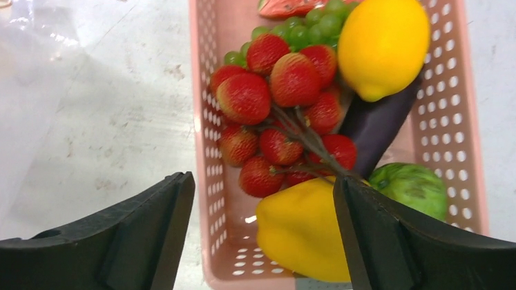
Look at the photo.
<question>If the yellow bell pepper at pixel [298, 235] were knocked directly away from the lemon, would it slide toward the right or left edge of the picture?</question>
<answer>left</answer>
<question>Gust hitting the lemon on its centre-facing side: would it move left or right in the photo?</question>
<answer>right</answer>
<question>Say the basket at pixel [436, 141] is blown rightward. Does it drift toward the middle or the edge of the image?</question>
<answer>the edge</answer>
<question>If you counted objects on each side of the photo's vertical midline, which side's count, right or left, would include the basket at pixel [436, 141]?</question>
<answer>right</answer>
